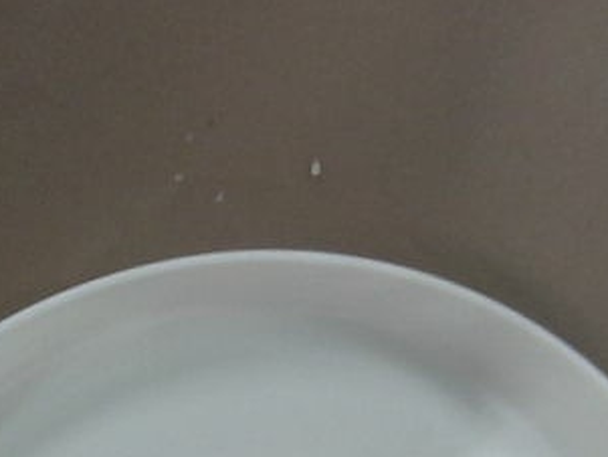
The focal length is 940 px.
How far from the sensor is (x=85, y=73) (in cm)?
16.2

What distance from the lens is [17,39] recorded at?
16.1cm

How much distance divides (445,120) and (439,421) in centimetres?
5.3

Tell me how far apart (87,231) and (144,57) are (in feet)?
0.104

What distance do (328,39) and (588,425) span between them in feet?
0.266

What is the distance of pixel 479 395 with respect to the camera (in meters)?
0.164

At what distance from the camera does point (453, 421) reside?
16.5 cm

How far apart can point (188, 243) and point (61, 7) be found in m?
0.046

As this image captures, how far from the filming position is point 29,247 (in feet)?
0.525

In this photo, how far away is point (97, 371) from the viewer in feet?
0.509

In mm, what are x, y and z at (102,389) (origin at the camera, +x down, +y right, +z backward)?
(27, -34, -156)

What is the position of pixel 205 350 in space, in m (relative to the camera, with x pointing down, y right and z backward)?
(0.021, -0.017, -0.158)

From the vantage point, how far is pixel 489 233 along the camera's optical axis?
171 mm

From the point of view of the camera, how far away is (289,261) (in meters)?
0.155

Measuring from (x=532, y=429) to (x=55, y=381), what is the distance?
83mm

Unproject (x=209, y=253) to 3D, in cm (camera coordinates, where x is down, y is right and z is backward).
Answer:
(0.4, -1.7, -16.5)

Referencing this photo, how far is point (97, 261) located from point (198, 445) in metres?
0.037

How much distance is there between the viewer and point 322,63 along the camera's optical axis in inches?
6.62
